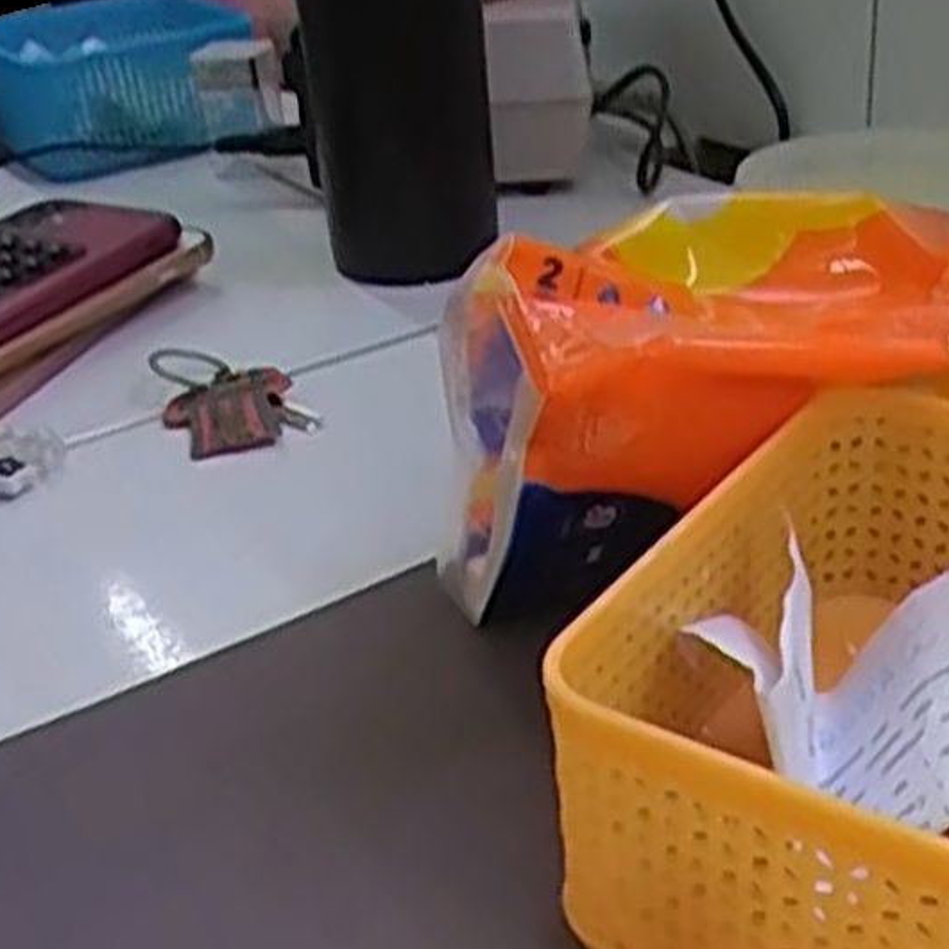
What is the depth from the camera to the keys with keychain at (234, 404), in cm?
47.7
